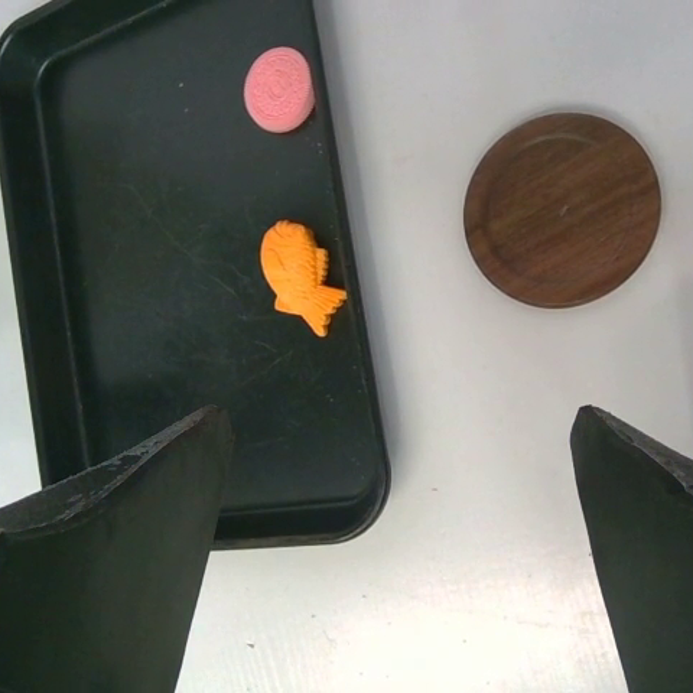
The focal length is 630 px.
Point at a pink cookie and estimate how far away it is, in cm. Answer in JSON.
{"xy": [279, 88], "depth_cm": 33.5}
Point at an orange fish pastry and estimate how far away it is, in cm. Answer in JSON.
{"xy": [303, 276], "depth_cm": 32.4}
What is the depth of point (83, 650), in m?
0.08
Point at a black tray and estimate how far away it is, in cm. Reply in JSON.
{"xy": [137, 361], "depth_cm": 38.6}
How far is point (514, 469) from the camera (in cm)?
30.0
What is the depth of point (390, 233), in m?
0.32
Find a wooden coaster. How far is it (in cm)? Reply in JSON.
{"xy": [562, 210], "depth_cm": 28.3}
